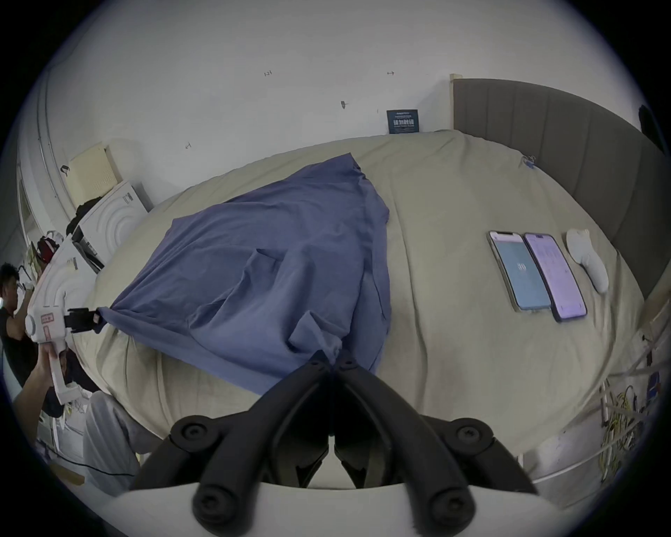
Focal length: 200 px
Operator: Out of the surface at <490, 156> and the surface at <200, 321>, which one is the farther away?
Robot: The surface at <490, 156>.
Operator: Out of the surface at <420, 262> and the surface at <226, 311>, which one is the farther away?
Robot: The surface at <420, 262>.
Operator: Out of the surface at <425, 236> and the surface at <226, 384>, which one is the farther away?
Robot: The surface at <425, 236>.
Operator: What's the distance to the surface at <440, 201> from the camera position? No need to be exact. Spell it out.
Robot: Thirty-three centimetres.
